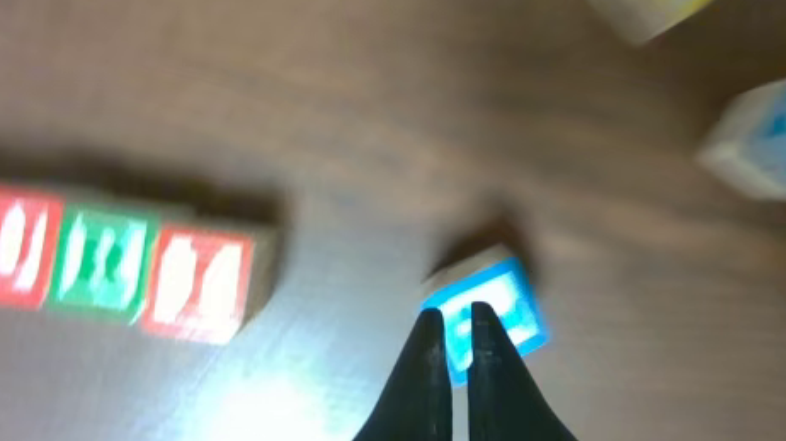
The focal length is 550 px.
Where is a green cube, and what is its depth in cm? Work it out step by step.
Position in the image: (109, 237)
Opposite edges: (93, 314), (112, 212)
Size in pixels = sqrt((112 - 93)**2 + (314 - 212)**2) = 104 px
Physical size ~ 3.2 cm
Depth = focal length * physical size / size in pixels = 550 * 3.2 / 104 = 16.9 cm
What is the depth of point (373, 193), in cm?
20.5
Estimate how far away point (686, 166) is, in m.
0.21
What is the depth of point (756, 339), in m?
0.21
